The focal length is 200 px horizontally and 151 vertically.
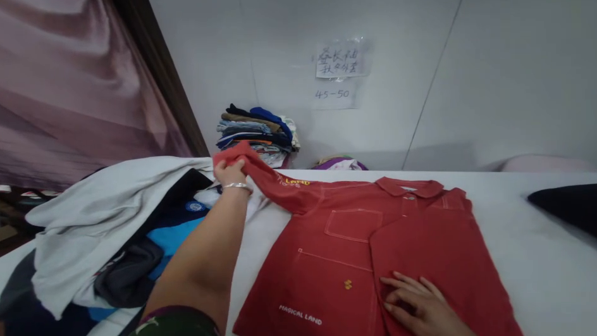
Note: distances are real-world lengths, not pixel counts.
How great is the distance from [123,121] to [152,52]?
0.880 meters

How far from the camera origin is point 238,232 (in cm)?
31.8

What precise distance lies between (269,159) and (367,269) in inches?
35.92

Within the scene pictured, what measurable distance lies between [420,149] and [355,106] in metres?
0.617

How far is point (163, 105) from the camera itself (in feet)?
5.460

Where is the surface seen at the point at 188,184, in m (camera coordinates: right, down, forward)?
(-0.335, 0.067, 0.565)

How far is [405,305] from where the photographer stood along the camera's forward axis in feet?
1.013

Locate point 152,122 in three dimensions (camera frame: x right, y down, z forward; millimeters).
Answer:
(-1183, -484, 1561)

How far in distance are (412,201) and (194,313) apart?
660 mm

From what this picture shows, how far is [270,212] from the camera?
0.616m

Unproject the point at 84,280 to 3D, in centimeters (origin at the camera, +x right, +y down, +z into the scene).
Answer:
(-41.0, 28.6, 31.1)

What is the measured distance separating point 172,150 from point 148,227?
160.1cm

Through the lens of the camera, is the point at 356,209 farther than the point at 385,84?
No

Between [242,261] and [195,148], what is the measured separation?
6.332 ft

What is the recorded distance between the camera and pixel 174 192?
50.6 cm

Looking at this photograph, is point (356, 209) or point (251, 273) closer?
point (251, 273)

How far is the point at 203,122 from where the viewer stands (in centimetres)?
140.3

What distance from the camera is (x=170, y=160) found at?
0.592 meters

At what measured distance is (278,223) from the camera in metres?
0.563

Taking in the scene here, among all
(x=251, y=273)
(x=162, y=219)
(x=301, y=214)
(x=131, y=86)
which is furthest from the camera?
(x=131, y=86)

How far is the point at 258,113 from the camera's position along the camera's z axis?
1323 millimetres

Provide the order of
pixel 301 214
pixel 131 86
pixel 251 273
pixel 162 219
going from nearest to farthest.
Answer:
pixel 251 273
pixel 162 219
pixel 301 214
pixel 131 86
